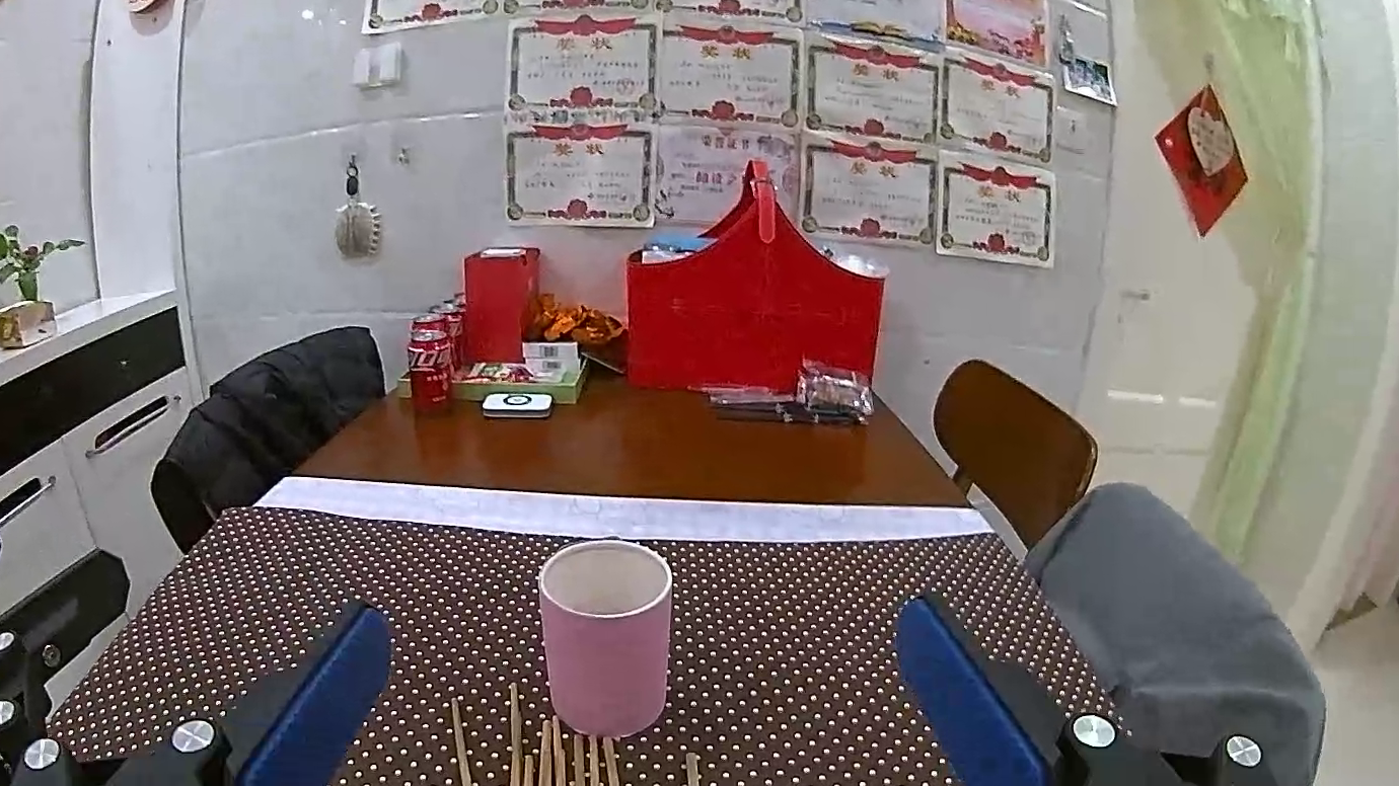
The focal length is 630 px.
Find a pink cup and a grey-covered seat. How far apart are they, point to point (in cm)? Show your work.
Pink cup: pixel (602, 595), depth ≈ 39.1 cm
Grey-covered seat: pixel (1137, 613), depth ≈ 44.6 cm
Difference across the image ≈ 51.1 cm
Depth difference = 44.6 − 39.1 = 5.5 cm
Total distance = √(difference across the image² + depth difference²) = √(51.1² + 5.5²) = 51.4 cm
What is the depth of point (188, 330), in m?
1.193
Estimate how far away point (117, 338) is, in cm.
96.1
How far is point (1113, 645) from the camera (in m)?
0.453
